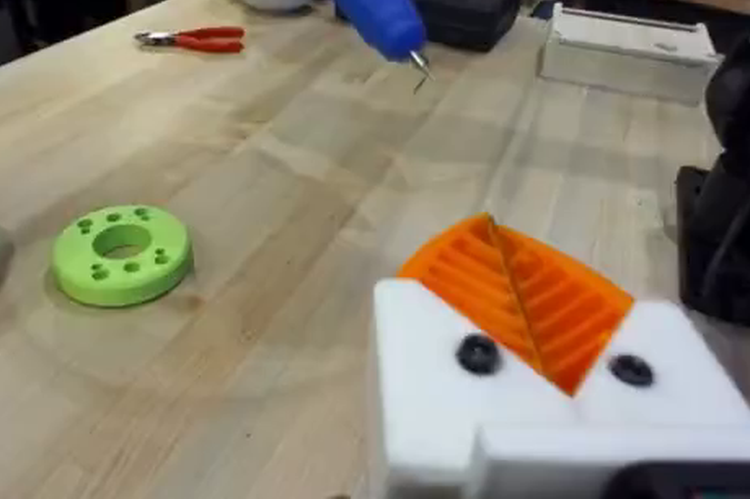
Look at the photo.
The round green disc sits 0.419 m from the camera.
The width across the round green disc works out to 0.086 m.
